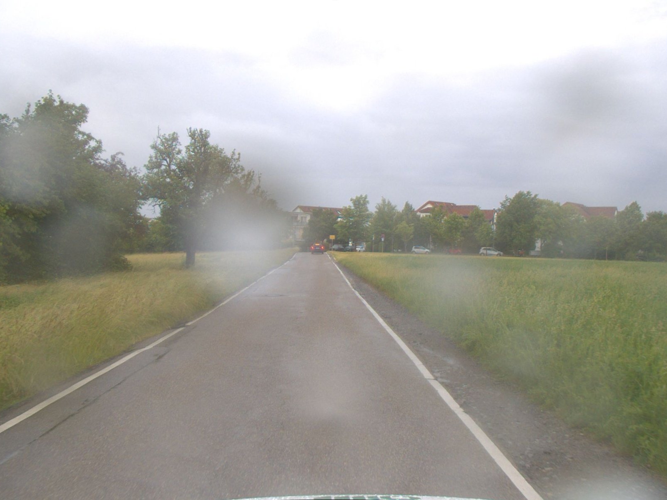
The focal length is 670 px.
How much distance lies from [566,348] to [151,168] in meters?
37.8

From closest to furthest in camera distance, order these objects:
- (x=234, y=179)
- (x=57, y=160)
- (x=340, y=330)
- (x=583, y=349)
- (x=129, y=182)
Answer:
(x=583, y=349) → (x=340, y=330) → (x=57, y=160) → (x=129, y=182) → (x=234, y=179)

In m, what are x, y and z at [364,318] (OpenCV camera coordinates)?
(0.67, 1.46, 14.94)

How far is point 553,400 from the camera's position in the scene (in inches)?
274

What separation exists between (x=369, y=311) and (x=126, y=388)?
9.55 meters

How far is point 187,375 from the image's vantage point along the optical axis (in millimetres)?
8443

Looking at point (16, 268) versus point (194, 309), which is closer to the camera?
point (194, 309)

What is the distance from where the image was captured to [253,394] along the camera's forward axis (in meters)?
7.15

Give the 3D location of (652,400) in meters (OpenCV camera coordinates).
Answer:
(2.73, 1.22, 5.77)

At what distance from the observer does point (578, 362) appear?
23.9ft

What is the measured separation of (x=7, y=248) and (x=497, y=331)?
2021 cm

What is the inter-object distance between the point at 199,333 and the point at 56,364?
3.89 metres

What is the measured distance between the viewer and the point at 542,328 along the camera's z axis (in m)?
9.24

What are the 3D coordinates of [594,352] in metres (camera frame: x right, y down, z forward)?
(2.81, 1.05, 7.25)

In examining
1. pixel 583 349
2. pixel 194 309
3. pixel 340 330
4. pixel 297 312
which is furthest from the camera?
pixel 194 309

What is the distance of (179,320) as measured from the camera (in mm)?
15852

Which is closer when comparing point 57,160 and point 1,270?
point 1,270

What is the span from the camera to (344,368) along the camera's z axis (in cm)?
892

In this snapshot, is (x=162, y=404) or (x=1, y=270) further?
(x=1, y=270)

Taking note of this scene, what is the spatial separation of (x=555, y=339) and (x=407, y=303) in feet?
32.8

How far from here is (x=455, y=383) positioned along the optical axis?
27.4 ft

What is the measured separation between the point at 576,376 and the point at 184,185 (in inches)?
1322

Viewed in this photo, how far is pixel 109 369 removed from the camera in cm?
885
